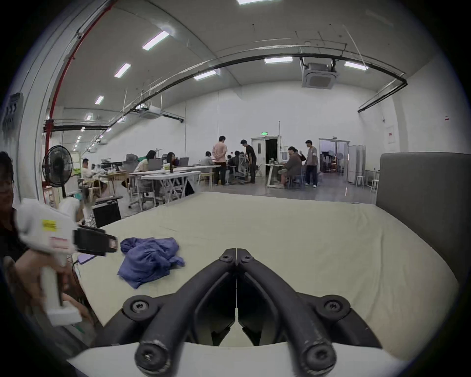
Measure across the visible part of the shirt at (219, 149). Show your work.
True span ≈ 70.8 cm
Edges: (219, 141), (219, 162)
Span in pixels = 162 − 141 = 21 px
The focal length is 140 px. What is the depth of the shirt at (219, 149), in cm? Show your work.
Depth = focal length × true span / span in pixels = 140 × 70.8 / 21 = 472.0 cm
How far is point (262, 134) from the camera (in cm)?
682.1
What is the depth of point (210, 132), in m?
7.776
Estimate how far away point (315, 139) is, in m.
5.927
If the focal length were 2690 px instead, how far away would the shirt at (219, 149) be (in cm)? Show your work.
Depth = focal length × true span / span in pixels = 2690 × 70.8 / 21 = 9069.1 cm
